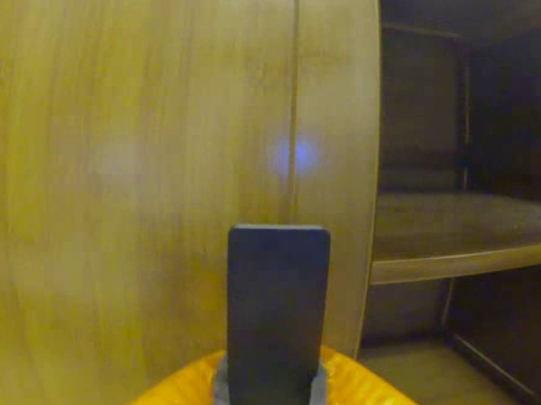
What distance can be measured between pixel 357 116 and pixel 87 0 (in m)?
0.100

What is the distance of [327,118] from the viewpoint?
0.115 metres

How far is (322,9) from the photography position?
4.31 inches

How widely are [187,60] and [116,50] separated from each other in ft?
0.078

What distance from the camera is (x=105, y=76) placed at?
109mm

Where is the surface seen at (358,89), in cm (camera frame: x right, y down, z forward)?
(2.8, -3.9, 11.4)

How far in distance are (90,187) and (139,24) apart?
0.203 feet

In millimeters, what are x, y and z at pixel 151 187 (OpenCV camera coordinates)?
(-37, -5, 117)

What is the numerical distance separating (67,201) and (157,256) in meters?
0.036

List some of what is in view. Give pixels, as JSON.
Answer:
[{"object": "shelf", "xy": [490, 230]}]

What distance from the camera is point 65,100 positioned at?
10.9 centimetres

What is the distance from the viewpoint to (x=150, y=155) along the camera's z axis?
0.115 meters

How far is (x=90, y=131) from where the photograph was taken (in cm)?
11.2

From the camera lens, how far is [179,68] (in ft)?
0.363

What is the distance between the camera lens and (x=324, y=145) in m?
0.116
